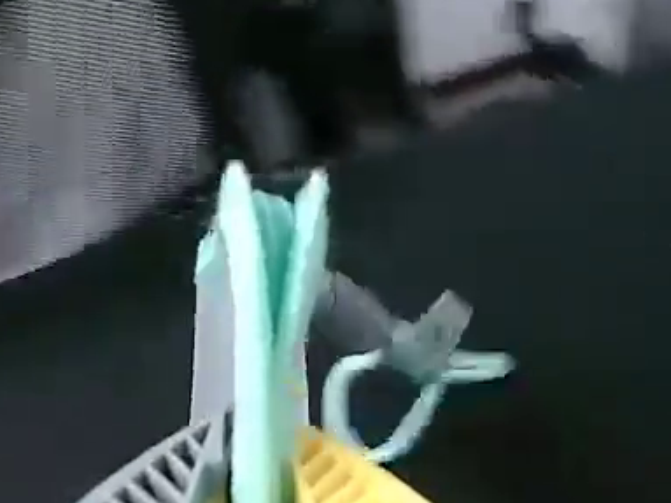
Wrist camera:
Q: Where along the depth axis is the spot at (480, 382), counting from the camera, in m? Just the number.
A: 0.321
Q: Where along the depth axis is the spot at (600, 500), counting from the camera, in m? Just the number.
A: 0.275
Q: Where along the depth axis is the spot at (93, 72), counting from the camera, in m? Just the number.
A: 0.604
